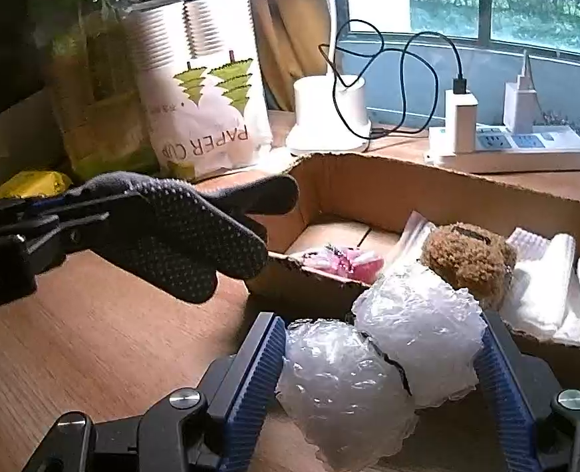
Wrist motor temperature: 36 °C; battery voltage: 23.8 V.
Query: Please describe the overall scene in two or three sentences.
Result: An open container holding several soft items stands on a wooden surface, with a window and some electrical equipment behind it. In the foreground, robotic gripper jaws are positioned around a bundle of clear, crinkled plastic wrapping. At the left, another dark gripper is beside a grey, dotted glove, and a package with printed green trees stands in the background.
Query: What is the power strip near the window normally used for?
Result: It is normally used to supply electricity to several devices from one outlet.
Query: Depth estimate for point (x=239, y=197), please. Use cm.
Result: 19.3 cm, roughly.
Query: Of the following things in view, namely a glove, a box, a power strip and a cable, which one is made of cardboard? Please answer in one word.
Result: Box
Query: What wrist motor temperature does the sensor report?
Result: The reported wrist motor temperature is 36 °C.
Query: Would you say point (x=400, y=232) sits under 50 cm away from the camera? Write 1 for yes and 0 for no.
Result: 1
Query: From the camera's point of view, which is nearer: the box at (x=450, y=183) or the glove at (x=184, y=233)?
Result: That's the glove.
